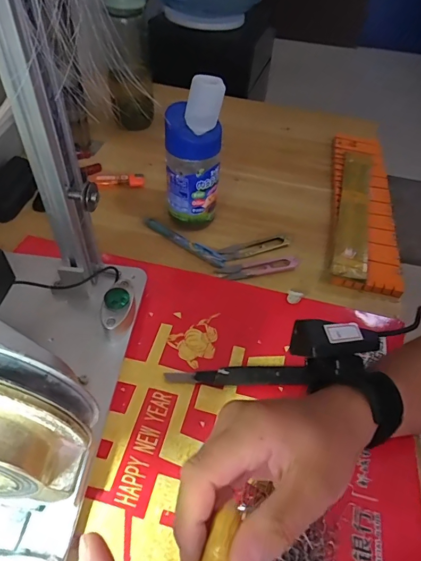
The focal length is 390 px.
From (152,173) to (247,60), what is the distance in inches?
17.34

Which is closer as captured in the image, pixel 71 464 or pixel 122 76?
pixel 71 464

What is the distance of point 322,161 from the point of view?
628 mm

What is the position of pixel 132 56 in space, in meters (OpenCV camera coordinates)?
(-0.121, -0.349, 0.591)

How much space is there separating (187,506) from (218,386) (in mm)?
174

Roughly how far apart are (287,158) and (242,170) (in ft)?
0.28

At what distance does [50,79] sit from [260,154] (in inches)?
12.97

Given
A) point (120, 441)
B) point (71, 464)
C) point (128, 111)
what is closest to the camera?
point (71, 464)

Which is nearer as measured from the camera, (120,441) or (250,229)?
(120,441)

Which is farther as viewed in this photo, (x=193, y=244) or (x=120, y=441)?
(x=193, y=244)

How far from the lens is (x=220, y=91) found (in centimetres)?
39.2

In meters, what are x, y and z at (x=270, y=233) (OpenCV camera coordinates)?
(0.080, -0.063, 0.515)

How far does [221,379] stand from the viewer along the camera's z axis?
373mm

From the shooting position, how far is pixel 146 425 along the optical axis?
1.148 feet

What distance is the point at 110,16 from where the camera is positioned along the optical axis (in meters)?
0.54

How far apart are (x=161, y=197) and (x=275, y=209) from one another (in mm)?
162

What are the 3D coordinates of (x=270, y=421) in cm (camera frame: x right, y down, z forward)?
(3.5, 8.0, 22.4)

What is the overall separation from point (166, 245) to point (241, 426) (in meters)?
0.31

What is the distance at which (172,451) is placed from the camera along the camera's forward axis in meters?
0.34

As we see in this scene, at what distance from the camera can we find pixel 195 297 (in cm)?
44.0

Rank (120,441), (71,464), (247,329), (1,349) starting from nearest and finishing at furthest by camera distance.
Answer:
(1,349) → (71,464) → (120,441) → (247,329)

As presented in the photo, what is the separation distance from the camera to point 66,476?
0.652 ft

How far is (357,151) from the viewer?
0.62 m
